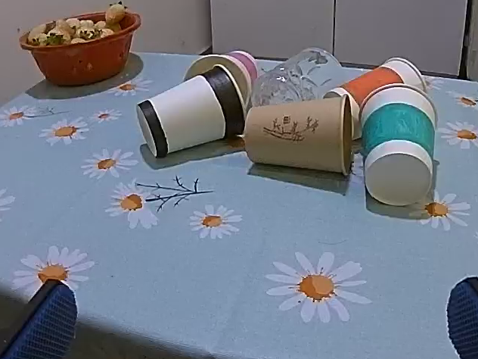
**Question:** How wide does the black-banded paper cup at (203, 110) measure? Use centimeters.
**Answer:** Roughly 6.0 cm.

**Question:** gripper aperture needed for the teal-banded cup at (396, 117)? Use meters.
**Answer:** Roughly 0.058 m.

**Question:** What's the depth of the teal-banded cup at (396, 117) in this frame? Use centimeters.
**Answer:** Roughly 37.0 cm.

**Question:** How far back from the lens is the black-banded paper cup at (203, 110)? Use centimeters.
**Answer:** Roughly 43.0 cm.

